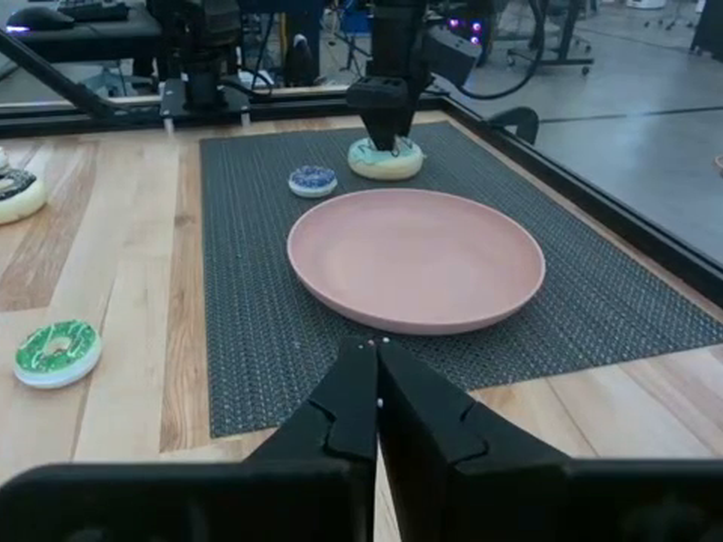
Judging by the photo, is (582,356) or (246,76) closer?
(582,356)

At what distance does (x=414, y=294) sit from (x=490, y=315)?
6.8 cm

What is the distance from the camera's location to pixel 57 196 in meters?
0.489

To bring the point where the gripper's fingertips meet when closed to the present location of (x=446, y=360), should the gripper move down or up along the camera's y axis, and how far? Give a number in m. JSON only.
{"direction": "down", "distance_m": 0.039}

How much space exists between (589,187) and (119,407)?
0.477 m

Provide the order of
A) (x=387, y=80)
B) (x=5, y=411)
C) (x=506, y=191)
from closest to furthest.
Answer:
(x=5, y=411) < (x=387, y=80) < (x=506, y=191)

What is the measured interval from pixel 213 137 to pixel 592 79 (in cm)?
405.3

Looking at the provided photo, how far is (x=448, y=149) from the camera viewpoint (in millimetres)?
630

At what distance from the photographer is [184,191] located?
0.509 m

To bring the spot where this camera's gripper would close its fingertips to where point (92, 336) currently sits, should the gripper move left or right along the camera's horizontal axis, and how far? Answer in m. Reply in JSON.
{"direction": "left", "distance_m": 0.173}

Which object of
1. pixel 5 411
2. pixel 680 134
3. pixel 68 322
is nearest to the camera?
pixel 5 411

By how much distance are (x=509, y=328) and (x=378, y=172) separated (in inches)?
10.09

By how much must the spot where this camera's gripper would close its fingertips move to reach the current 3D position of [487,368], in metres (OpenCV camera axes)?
(0.076, 0.042, 0.206)

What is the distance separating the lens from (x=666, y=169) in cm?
252.3

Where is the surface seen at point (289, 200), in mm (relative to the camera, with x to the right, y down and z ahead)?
(-74, -71, 497)

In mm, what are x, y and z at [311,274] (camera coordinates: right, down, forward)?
(-38, 3, 365)

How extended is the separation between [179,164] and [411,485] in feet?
1.840

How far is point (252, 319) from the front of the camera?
1.125 feet

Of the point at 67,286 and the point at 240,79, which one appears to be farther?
the point at 240,79

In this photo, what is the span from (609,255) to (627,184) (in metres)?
2.215

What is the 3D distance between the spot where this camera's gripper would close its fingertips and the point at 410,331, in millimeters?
207

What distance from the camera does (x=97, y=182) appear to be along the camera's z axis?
20.46 inches

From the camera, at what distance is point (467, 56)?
0.494 meters

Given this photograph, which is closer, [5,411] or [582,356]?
[5,411]

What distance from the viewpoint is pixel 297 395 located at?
0.289 metres

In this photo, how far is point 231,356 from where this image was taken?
312 mm

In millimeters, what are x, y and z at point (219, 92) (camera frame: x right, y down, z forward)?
(-203, -254, 683)
